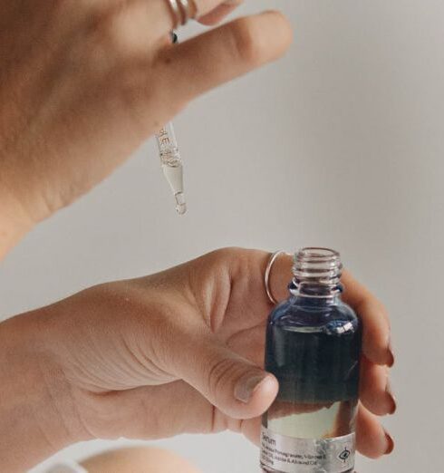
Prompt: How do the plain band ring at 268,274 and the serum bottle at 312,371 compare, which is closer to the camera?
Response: The serum bottle.

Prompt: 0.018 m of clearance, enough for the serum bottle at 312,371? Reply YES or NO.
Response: NO.

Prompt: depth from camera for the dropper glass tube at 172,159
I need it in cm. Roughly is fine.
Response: ~50 cm.

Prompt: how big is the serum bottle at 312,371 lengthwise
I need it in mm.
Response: ~79 mm.

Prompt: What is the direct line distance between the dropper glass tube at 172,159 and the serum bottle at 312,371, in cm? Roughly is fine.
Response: ~9 cm.

